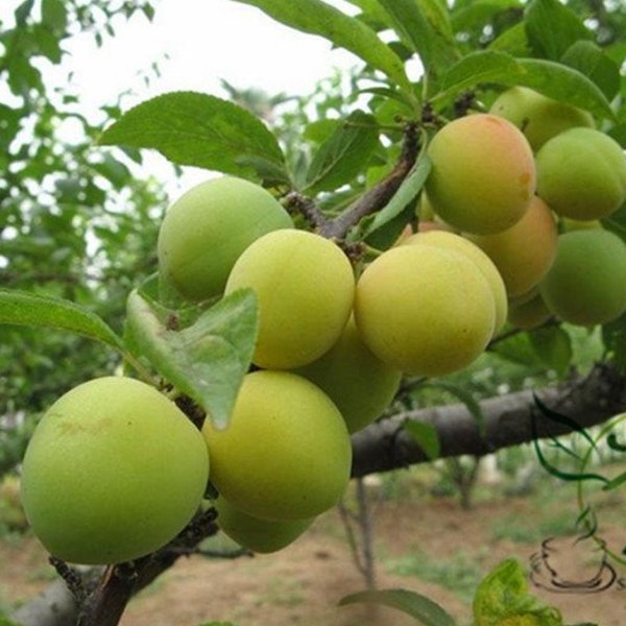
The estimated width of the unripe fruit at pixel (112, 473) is 4.3cm.
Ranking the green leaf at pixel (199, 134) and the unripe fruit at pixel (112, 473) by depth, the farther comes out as the green leaf.
